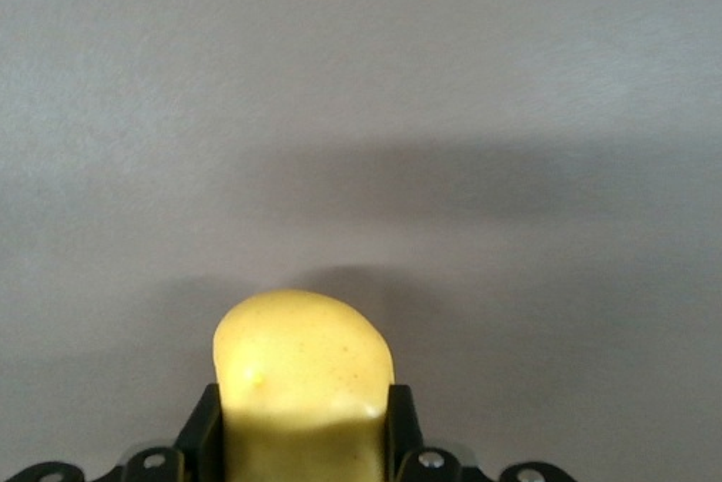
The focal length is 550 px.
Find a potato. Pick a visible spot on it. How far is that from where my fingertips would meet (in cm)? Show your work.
Where the fingertips would meet: pixel (308, 438), depth ~ 16.4 cm
Potato: pixel (302, 418), depth ~ 13.3 cm
Forward = object depth - fingertip depth = 13.3 - 16.4 = -3.1 cm
Right of the fingertips ~ 0.1 cm
Down from the fingertips ~ -1.7 cm
Straight-line distance = sqrt(forward**2 + right**2 + down**2) = sqrt((-3.1)**2 + 0.1**2 + (-1.7)**2) = 3.5 cm
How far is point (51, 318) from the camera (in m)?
0.19
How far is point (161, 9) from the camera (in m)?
0.18
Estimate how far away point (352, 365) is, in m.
0.14
